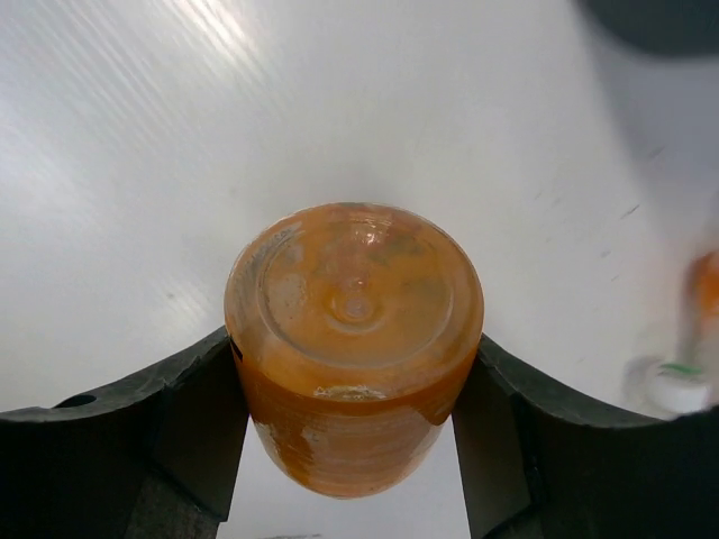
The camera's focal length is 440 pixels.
Question: the orange bottle located at (354, 326) less than 80 millimeters from the end effector fingertips
(Y/N)
Answer: Y.

